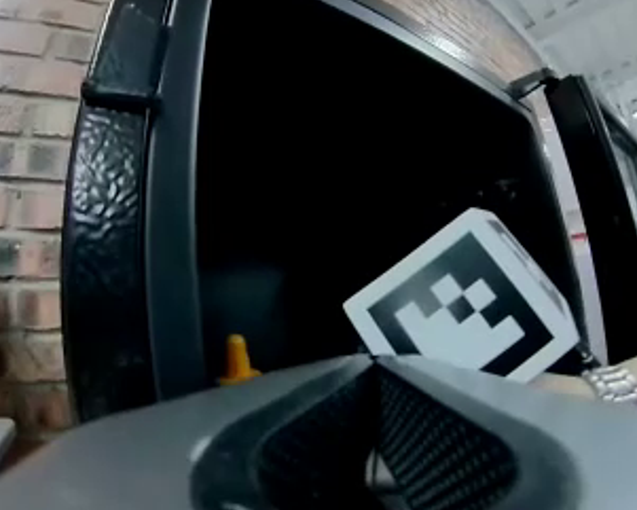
Find the depth of the spot at pixel x=441, y=53. I need it in millimeters. Just the number.

182

Give the depth of the spot at pixel x=627, y=22 relative to the camera. I need it in millimeters. Just the number.

1707

How much distance separates the camera from the spot at pixel x=87, y=161 in millimeters? Just the number.

75

closest to cam between the spot at pixel x=168, y=259 and the spot at pixel x=485, y=242?

spot at pixel x=168, y=259

i need the depth for the spot at pixel x=144, y=261
I need it in millimeters. Just the number.

82

Looking at this photo, what's the depth of the spot at pixel x=437, y=257 in millimeters? Just the number.

121

Give me the direct distance from the spot at pixel x=437, y=257 to the spot at pixel x=168, y=259. I need it in millimeters. Just the number.

94

Measure the straight-line distance from the spot at pixel x=627, y=22 to the spot at pixel x=441, y=53. I need it in millimeters. Just the number.

3824

